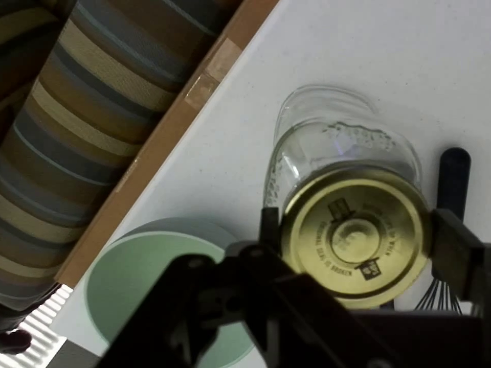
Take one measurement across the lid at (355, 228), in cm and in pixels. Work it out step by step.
Actual span ≈ 6.4 cm
Edges: (297, 188), (419, 273)
Apparent span = √((419 − 297)² + (273 − 188)²) = 149 px
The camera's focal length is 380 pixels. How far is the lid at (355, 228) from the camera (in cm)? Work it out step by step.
Depth = focal length × actual span / apparent span = 380 × 6.4 / 149 = 16.3 cm
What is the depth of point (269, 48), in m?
0.300
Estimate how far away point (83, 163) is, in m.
0.399
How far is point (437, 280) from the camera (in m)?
0.370
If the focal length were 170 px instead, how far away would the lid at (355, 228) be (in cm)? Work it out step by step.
Depth = focal length × actual span / apparent span = 170 × 6.4 / 149 = 7.3 cm
